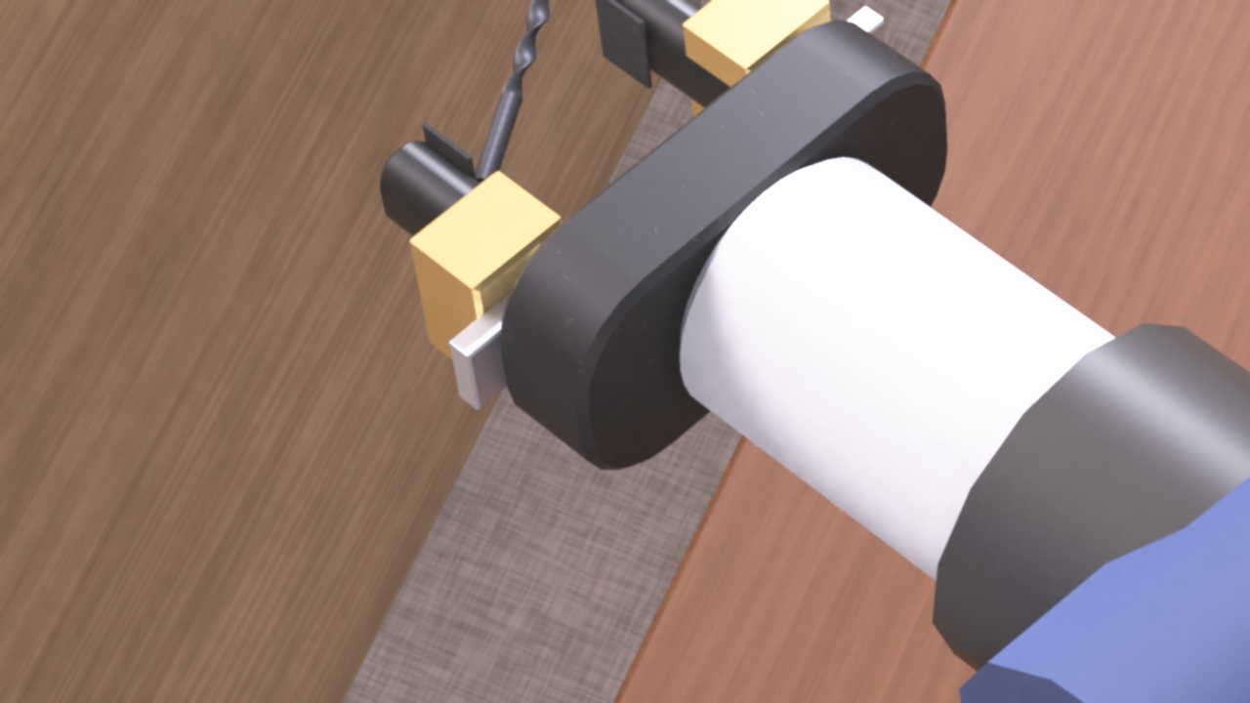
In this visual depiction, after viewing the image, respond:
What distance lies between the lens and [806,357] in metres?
0.842

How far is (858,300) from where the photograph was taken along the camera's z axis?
2.757ft

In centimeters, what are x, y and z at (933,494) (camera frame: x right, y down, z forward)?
(5.7, 2.6, 82.7)

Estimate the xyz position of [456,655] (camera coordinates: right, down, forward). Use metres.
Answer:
(-0.075, 0.135, 1.995)

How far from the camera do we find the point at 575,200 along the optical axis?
6.723 ft

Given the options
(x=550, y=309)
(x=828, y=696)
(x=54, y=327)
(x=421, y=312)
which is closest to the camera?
(x=550, y=309)

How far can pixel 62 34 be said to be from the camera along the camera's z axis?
128.1 cm

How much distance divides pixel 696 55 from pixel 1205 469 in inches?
6.37

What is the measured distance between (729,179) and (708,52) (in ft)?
0.155

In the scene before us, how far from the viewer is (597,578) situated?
6.604 ft

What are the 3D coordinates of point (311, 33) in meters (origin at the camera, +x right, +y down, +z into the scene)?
(-0.107, -0.108, 1.526)

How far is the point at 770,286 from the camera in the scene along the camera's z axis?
848mm

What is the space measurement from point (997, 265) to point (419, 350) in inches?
40.38

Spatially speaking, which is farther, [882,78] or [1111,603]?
[882,78]

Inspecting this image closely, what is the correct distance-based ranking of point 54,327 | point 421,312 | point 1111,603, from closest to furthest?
1. point 1111,603
2. point 54,327
3. point 421,312

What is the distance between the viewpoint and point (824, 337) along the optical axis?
0.841 m

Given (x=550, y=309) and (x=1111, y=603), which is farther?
(x=550, y=309)

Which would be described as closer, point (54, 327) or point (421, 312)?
point (54, 327)

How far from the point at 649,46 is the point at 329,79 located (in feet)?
2.176

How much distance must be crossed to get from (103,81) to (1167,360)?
579 millimetres

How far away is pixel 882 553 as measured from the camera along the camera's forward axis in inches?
42.75

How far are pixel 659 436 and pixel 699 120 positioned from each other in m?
0.063

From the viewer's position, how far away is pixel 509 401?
2052 millimetres
